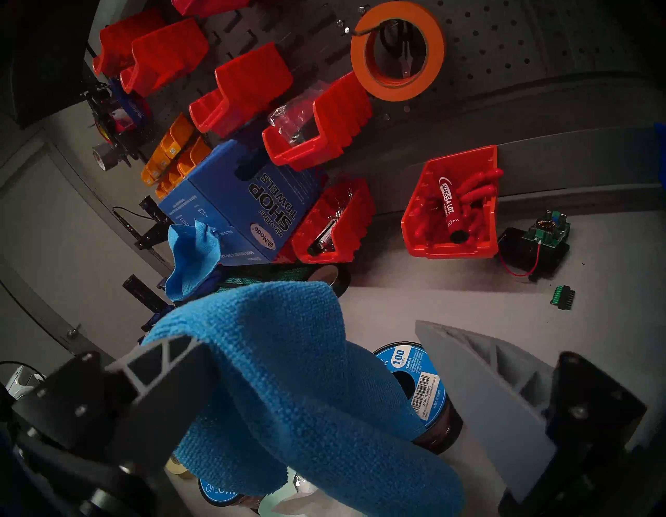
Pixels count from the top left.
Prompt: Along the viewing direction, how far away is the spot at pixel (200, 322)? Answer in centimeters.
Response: about 8.2 cm

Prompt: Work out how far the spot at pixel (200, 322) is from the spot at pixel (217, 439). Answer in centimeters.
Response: about 5.5 cm

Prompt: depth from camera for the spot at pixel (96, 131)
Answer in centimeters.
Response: about 116.8 cm

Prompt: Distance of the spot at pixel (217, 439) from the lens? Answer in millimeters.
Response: about 94 mm

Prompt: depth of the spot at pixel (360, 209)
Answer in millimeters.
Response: about 449 mm

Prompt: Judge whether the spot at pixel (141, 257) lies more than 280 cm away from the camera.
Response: no

